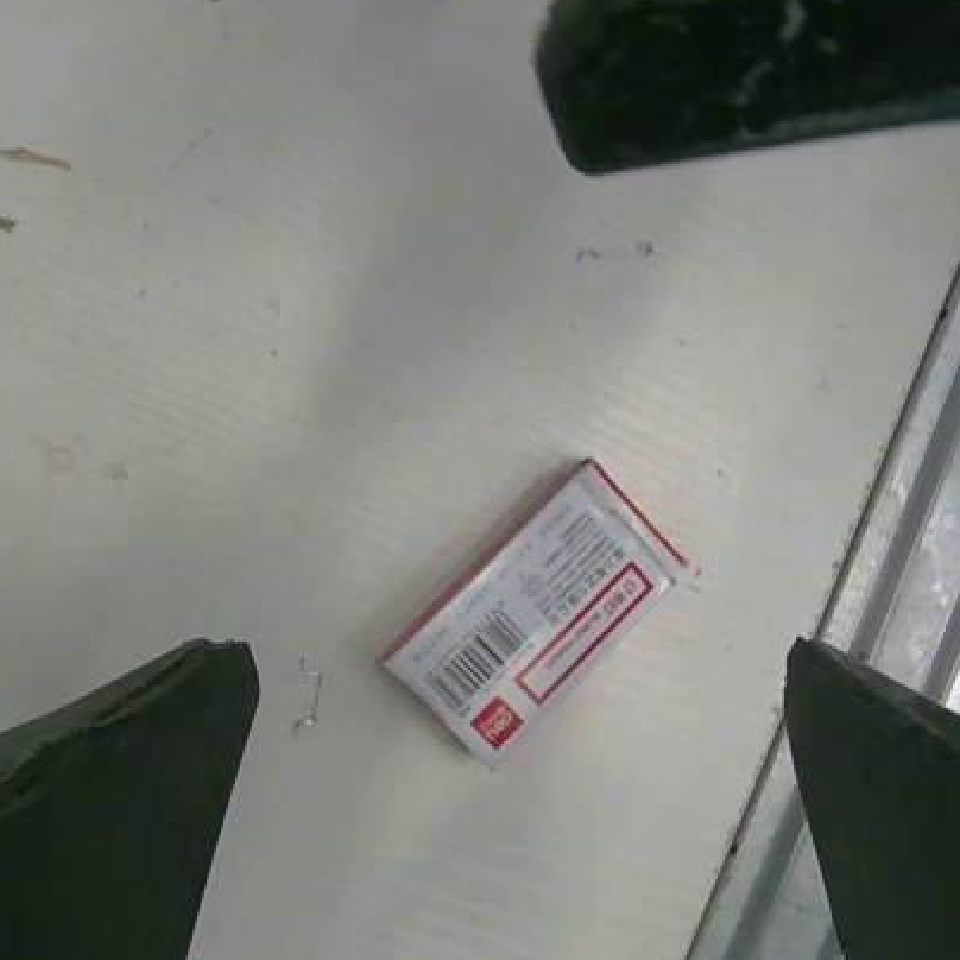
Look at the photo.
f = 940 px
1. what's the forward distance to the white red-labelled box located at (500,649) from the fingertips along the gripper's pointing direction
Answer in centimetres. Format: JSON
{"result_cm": 4.6}
